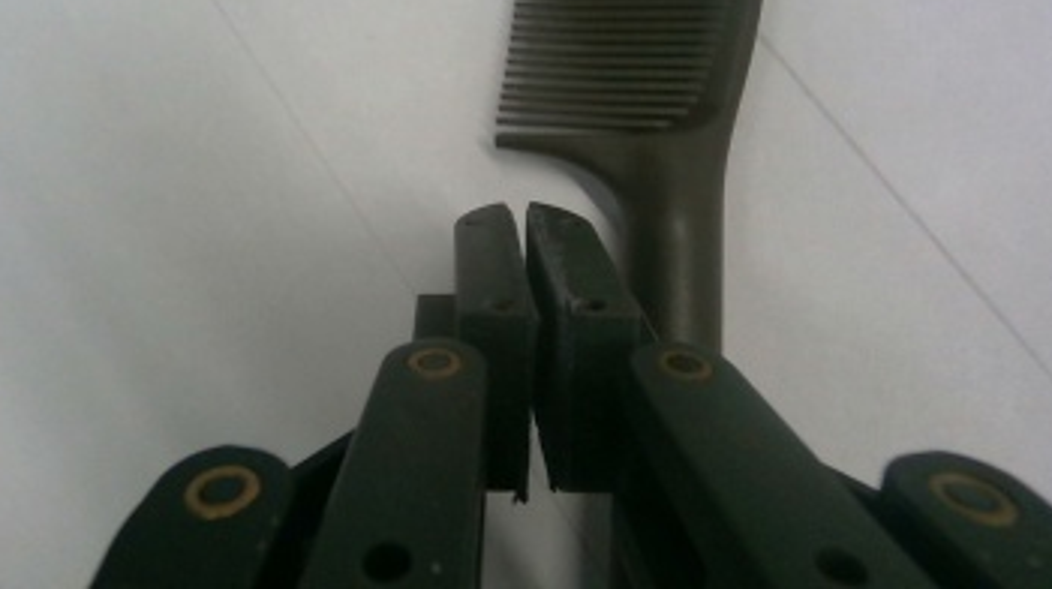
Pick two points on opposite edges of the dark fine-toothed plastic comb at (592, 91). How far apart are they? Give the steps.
Real size ~ 4.6 cm
Endpoints: (506, 81), (735, 108)
Size in the image = sqrt((735 - 506)**2 + (108 - 81)**2) = 231 px
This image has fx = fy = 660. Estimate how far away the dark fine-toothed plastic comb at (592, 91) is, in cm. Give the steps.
Distance from the camera = focal length * real size / size in the image = 660 * 4.6 / 231 = 13.1 cm
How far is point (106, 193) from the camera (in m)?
0.145
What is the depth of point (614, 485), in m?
0.075
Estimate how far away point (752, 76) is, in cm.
13.6
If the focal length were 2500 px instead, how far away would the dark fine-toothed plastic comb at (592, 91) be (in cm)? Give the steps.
Distance from the camera = focal length * real size / size in the image = 2500 * 4.6 / 231 = 49.8 cm
